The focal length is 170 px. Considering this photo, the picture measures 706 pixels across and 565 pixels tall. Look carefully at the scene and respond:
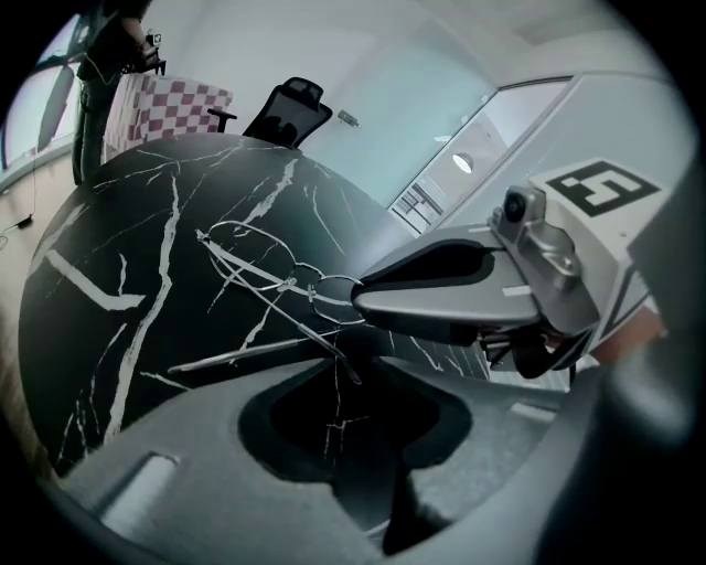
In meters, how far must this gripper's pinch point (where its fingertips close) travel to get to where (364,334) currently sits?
0.04

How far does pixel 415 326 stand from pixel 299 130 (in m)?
1.49

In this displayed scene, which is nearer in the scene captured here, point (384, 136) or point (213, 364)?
point (213, 364)

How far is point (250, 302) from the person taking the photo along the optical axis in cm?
10.4

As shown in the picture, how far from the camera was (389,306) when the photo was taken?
9.3cm

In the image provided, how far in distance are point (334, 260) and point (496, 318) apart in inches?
6.47

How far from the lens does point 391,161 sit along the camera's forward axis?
1.38m

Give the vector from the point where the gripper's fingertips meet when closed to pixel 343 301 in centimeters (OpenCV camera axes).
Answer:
(-1.7, -3.0, 5.2)

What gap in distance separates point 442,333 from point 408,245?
7.2 cm

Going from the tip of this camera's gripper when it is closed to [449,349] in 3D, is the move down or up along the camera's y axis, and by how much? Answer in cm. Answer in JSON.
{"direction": "down", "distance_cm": 6.1}

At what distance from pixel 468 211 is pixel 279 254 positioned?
89.6cm

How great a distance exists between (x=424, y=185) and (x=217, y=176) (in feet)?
6.79

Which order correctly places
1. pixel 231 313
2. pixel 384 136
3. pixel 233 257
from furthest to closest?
pixel 384 136 > pixel 233 257 > pixel 231 313

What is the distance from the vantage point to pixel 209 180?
14.4 cm

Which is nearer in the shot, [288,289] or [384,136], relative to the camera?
[288,289]

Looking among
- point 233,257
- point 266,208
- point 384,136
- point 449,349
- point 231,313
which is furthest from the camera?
point 384,136

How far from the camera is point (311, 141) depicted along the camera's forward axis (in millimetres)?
1252

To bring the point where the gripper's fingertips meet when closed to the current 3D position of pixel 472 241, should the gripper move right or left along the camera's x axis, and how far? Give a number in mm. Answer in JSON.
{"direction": "right", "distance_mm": 76}

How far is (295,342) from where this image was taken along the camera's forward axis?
0.11 metres

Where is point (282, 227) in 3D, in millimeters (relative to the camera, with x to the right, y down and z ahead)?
(-77, -55, 175)

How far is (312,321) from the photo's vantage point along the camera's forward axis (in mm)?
126

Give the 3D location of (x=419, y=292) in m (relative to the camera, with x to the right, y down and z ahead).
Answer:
(0.038, 0.009, 0.091)

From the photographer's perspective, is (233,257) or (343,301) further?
(343,301)

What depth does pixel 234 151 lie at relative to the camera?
219 mm

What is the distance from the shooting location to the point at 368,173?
1.45 metres

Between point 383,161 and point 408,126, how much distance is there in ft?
1.35

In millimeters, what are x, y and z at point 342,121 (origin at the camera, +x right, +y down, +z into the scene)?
(-87, -1362, 1149)
